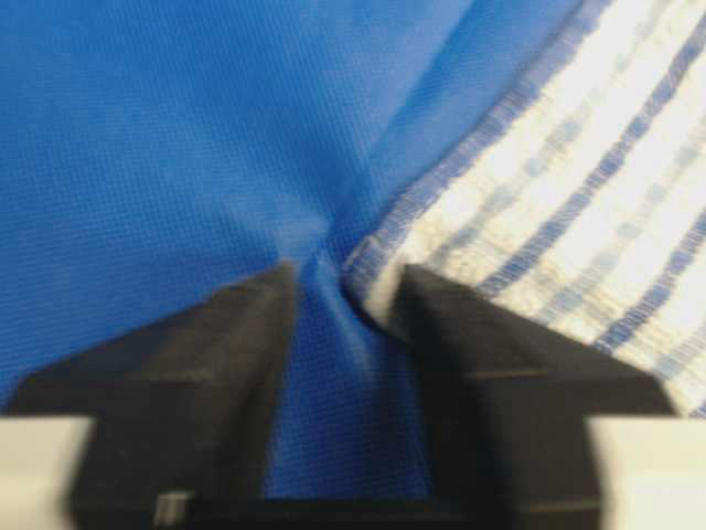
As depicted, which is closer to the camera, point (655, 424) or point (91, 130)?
point (655, 424)

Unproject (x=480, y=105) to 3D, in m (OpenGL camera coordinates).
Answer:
(0.031, 0.034, -0.155)

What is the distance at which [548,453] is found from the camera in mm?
88

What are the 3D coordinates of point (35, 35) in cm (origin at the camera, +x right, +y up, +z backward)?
(-6.3, 4.7, -14.5)

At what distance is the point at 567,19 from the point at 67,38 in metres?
0.11

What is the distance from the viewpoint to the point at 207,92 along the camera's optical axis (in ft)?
0.49

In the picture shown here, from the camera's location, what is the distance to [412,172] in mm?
150

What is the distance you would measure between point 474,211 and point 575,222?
2.2cm

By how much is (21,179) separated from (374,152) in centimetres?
7.2

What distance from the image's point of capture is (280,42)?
0.15 metres

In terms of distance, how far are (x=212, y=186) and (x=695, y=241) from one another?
0.342ft

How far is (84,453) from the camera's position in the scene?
0.09 metres

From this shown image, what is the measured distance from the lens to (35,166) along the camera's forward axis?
14.2cm

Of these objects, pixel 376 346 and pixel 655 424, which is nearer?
pixel 655 424

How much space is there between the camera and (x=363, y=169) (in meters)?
0.15

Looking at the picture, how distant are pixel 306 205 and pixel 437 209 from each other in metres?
0.03

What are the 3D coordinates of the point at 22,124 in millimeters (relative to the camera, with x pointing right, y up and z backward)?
(-65, 28, -143)

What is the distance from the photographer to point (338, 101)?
0.15 meters

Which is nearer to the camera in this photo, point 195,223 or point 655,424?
point 655,424

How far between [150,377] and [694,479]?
0.07 m

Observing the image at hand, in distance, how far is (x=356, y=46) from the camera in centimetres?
15.2
